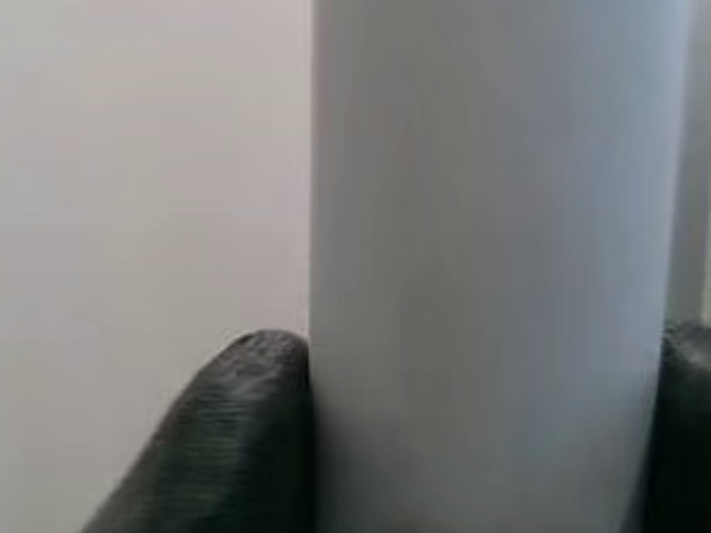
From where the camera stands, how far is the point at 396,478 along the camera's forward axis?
0.080 metres

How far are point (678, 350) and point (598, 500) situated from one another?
0.047ft

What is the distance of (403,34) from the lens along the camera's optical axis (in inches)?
2.90

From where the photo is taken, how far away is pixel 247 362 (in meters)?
0.084

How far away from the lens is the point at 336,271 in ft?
0.265

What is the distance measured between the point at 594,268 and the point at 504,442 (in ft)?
0.050

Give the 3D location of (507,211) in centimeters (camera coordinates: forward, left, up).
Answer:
(7.4, -1.2, 0.4)

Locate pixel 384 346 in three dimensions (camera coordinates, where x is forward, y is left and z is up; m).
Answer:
(0.079, -0.002, -0.006)

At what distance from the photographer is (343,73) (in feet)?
0.255

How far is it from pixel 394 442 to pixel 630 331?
0.021 meters

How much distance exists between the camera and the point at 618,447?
7.9cm

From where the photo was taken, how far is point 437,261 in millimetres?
76

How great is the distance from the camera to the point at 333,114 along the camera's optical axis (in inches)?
3.12

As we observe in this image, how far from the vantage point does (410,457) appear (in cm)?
8.0

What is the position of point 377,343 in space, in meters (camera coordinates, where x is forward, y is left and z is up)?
(0.079, -0.002, -0.006)

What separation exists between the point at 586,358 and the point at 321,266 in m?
0.023
